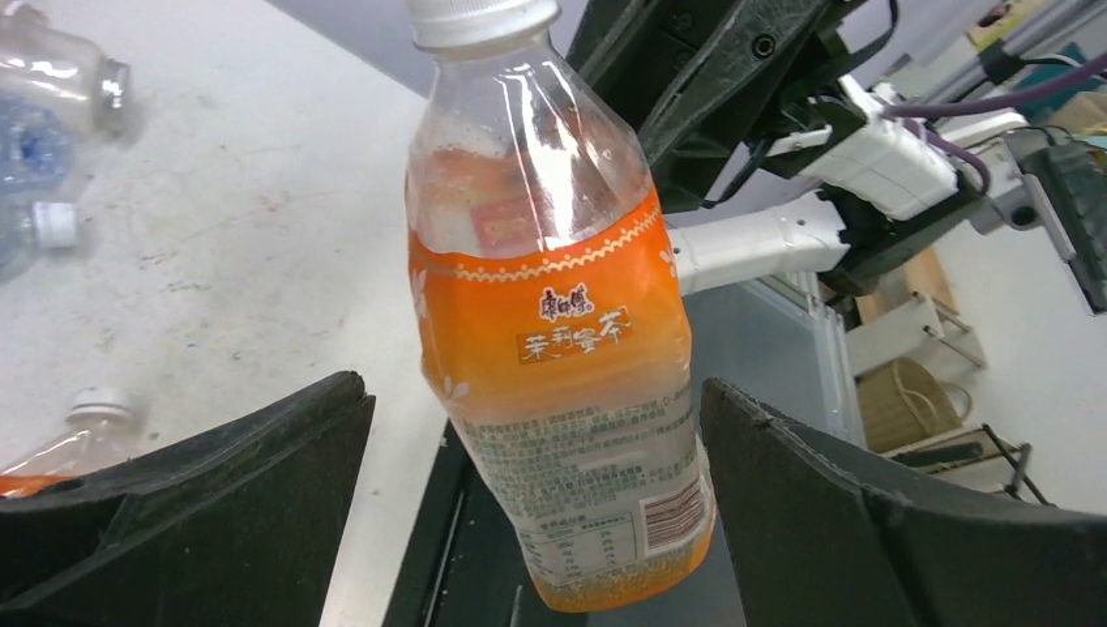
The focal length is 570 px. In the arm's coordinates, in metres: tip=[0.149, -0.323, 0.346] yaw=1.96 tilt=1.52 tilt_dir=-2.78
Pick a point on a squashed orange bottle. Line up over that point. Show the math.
Squashed orange bottle: pixel (555, 333)
Spot straight below the gripper: (530, 384)
Error right in the image: about -0.015 m (as if seen from straight overhead; perspective puts the point's pixel right of the landing spot)
Error up in the image: about -0.011 m (as if seen from straight overhead; perspective puts the point's pixel above the landing spot)
Image right, in the arm's axes = (cos(yaw), sin(yaw)) = (cos(1.96), sin(1.96)) = (-0.379, 0.925)
Image up, in the arm's axes = (-sin(yaw), cos(yaw)) = (-0.925, -0.379)
Move = error right * image right + error up * image up = -0.015 * (-0.379, 0.925) + (-0.011) * (-0.925, -0.379) = (0.016, -0.010) m
Target = tip + move = (0.149, -0.323) + (0.016, -0.010) = (0.165, -0.333) m
Distance to move = sqrt(0.016^2 + (-0.010)^2) = 0.019 m
Lined up to begin with (within 0.02 m)? 0.019 < 0.02, so yes
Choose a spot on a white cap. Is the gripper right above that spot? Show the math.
White cap: pixel (55, 214)
Spot straight below the gripper: (530, 384)
Error right in the image: about -0.214 m
Error up in the image: about 0.198 m
Image right, in the arm's axes = (cos(yaw), sin(yaw)) = (cos(1.96), sin(1.96)) = (-0.379, 0.925)
Image up, in the arm's axes = (-sin(yaw), cos(yaw)) = (-0.925, -0.379)
Move = error right * image right + error up * image up = -0.214 * (-0.379, 0.925) + 0.198 * (-0.925, -0.379) = (-0.102, -0.273) m
Target = tip + move = (0.149, -0.323) + (-0.102, -0.273) = (0.047, -0.596) m
Distance to move = sqrt((-0.102)^2 + (-0.273)^2) = 0.291 m
Lined up (within 0.02 m)? 0.291 >= 0.02, so no
